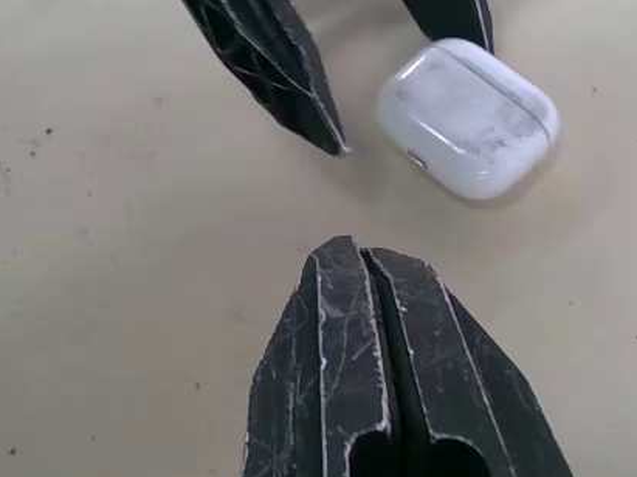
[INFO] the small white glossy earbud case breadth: 5.1 centimeters
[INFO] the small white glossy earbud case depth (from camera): 18.7 centimeters
